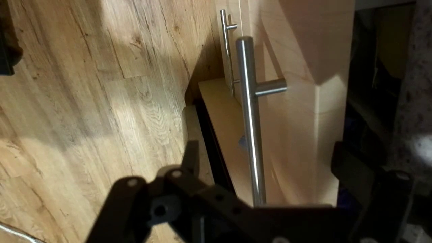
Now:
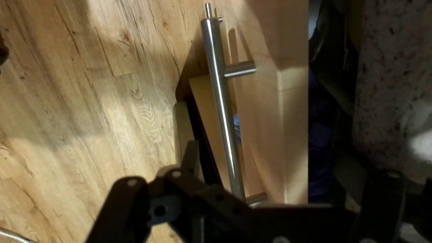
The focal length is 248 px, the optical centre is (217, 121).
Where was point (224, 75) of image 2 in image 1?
[256, 93]
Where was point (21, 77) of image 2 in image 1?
[33, 78]
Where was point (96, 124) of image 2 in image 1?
[105, 125]
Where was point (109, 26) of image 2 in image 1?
[122, 29]
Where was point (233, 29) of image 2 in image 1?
[260, 45]
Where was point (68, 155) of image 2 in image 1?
[76, 155]
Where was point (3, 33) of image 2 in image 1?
[18, 33]
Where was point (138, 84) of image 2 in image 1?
[148, 87]
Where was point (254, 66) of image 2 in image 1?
[285, 84]
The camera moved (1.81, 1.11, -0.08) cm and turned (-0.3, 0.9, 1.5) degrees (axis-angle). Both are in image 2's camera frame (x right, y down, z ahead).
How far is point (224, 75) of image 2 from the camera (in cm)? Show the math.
Same point in image 1: (256, 93)
Lens distortion: small
With the camera's turn undone = (256, 93) rotated by (0.3, -0.9, -1.5) degrees = (251, 91)
Parallax in x = 251 - 224 = 27 px
Pixels from centre = 251 - 217 = 34 px
Depth = (focal length × move right - pixels from centre × move ahead) / parallax = (248 × 1.81 - 34 × (-0.08)) / 27 = (448.88 - (-2.72)) / 27 = 451.6 / 27 = 16.7 cm
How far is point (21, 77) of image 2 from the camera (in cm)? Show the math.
Same point in image 1: (33, 78)
Lens distortion: small
With the camera's turn undone = (33, 78) rotated by (0.3, -0.9, -1.5) degrees = (26, 81)
Parallax in x = 26 - 21 = 5 px, too small to triangulate
Depth ≈ 83.4 cm
